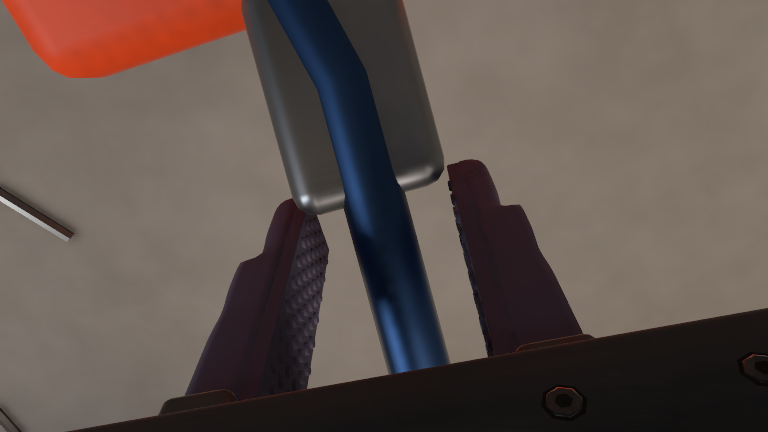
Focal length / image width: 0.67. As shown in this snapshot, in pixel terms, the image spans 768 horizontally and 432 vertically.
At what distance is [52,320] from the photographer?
0.53 meters

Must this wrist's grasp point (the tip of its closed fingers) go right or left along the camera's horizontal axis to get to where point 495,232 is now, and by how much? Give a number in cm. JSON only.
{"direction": "right", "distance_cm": 2.3}

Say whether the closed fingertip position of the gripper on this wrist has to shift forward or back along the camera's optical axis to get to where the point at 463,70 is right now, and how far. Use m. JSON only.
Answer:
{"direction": "forward", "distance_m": 0.248}

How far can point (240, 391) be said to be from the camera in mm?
89

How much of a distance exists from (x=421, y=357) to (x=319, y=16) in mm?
84

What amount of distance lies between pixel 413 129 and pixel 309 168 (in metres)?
0.03

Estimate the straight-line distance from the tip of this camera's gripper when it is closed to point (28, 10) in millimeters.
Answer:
151

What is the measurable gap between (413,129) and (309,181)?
28 millimetres

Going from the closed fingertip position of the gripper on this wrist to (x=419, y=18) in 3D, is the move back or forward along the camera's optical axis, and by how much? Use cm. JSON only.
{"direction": "forward", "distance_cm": 22.9}

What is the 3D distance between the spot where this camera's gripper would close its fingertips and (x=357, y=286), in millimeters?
359

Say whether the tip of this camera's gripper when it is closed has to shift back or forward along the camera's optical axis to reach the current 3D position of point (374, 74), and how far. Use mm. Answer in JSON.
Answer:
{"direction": "back", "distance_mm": 27}

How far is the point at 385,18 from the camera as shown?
4.92 inches

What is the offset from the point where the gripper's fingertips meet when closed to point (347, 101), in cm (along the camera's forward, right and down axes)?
(-3.1, -0.9, -2.5)

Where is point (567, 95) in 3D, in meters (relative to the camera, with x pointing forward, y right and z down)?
(0.411, 0.145, -0.095)

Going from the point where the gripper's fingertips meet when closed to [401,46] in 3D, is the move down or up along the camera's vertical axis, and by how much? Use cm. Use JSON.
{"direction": "up", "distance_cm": 3.9}

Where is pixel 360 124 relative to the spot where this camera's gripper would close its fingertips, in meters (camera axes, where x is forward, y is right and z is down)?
(-0.030, -0.006, -0.019)

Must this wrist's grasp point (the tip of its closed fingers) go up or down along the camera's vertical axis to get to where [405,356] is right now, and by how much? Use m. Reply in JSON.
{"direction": "down", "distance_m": 0.036}

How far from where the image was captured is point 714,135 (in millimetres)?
428

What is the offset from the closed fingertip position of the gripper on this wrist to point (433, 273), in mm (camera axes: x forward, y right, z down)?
(344, 47, 57)

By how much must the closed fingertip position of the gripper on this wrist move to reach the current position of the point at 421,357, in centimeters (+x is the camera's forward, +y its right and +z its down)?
(-2.8, 0.9, 3.6)
